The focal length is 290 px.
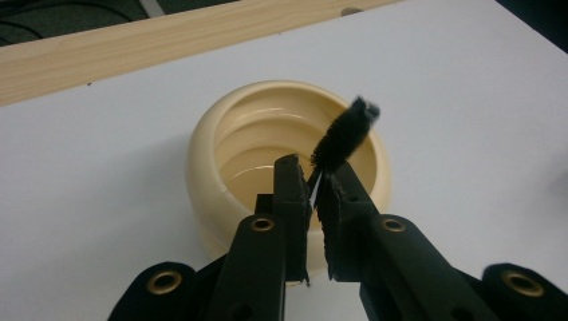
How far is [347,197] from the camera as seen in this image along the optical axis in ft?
0.270

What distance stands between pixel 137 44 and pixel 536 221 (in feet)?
1.422

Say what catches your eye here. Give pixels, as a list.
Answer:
- black brush (344, 134)

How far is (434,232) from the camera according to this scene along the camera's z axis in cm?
24.1

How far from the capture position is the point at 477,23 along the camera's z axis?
42.8 cm

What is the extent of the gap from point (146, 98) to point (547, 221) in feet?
1.253

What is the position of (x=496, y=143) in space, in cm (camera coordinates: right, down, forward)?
(22.6, -1.8, 30.8)

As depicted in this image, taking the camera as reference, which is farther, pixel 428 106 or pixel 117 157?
pixel 428 106

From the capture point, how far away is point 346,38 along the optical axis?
0.351m

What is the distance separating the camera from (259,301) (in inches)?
1.99

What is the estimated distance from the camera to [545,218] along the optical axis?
27.0 cm

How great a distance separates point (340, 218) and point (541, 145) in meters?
0.364

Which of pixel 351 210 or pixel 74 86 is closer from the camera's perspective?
pixel 351 210

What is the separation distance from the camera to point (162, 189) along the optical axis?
216 millimetres

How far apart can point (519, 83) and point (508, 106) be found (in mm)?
56

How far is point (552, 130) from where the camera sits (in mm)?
335

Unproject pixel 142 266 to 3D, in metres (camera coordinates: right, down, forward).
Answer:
(-0.093, 0.070, 0.189)

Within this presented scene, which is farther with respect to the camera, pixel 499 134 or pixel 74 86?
pixel 499 134
